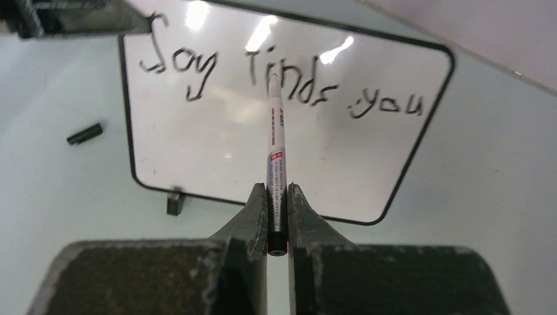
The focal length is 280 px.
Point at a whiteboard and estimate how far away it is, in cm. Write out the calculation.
Pixel: (364, 78)
Endpoints: (124, 84), (423, 135)
Span in the image = √((423 − 124)² + (135 − 84)²) = 303 px
Real span ≈ 29.9 cm
Distance = focal length × real span / span in the image = 280 × 29.9 / 303 = 27.6 cm
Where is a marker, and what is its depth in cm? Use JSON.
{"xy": [277, 124], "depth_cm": 16.2}
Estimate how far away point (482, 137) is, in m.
0.41
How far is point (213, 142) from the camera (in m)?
0.30
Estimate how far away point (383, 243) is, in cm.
36.7
